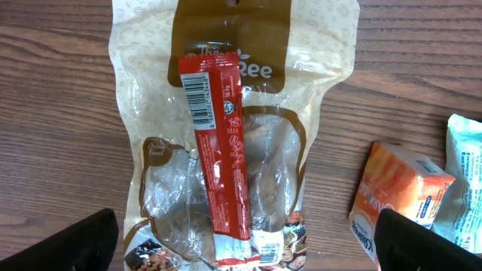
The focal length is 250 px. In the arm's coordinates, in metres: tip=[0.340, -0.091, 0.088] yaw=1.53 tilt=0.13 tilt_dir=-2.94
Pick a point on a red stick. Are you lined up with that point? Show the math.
Red stick: pixel (222, 159)
Going straight down, the gripper lands at: (243, 160)
Offset right in the image ~ -0.013 m
Offset up in the image ~ 0.000 m
Image right, in the arm's axes = (cos(yaw), sin(yaw)) = (cos(1.53), sin(1.53)) = (0.041, 0.999)
Image up, in the arm's axes = (-sin(yaw), cos(yaw)) = (-0.999, 0.041)
Move = offset right * image right + offset up * image up = -0.013 * (0.041, 0.999) + 0.000 * (-0.999, 0.041) = (-0.001, -0.013) m
New position = tip + move = (0.340, -0.091) + (-0.001, -0.013) = (0.339, -0.104) m
Length of the move = sqrt((-0.001)**2 + (-0.013)**2) = 0.013 m
Lined up (within 0.02 m)? 0.013 < 0.02, so yes
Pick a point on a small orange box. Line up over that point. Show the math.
Small orange box: pixel (399, 196)
Going straight down, the gripper lands at: (243, 160)
Offset right in the image ~ 0.094 m
Offset up in the image ~ -0.017 m
Image right, in the arm's axes = (cos(yaw), sin(yaw)) = (cos(1.53), sin(1.53)) = (0.041, 0.999)
Image up, in the arm's axes = (-sin(yaw), cos(yaw)) = (-0.999, 0.041)
Move = offset right * image right + offset up * image up = 0.094 * (0.041, 0.999) + (-0.017) * (-0.999, 0.041) = (0.021, 0.093) m
New position = tip + move = (0.340, -0.091) + (0.021, 0.093) = (0.361, 0.002) m
Length of the move = sqrt(0.021**2 + 0.093**2) = 0.095 m
Lined up to begin with (within 0.02 m)? 0.095 >= 0.02, so no
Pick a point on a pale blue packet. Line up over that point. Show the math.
Pale blue packet: pixel (467, 173)
Going straight down, the gripper lands at: (243, 160)
Offset right in the image ~ 0.147 m
Offset up in the image ~ -0.010 m
Image right, in the arm's axes = (cos(yaw), sin(yaw)) = (cos(1.53), sin(1.53)) = (0.041, 0.999)
Image up, in the arm's axes = (-sin(yaw), cos(yaw)) = (-0.999, 0.041)
Move = offset right * image right + offset up * image up = 0.147 * (0.041, 0.999) + (-0.010) * (-0.999, 0.041) = (0.016, 0.146) m
New position = tip + move = (0.340, -0.091) + (0.016, 0.146) = (0.356, 0.055) m
Length of the move = sqrt(0.016**2 + 0.146**2) = 0.147 m
Lined up to begin with (within 0.02 m)? 0.147 >= 0.02, so no
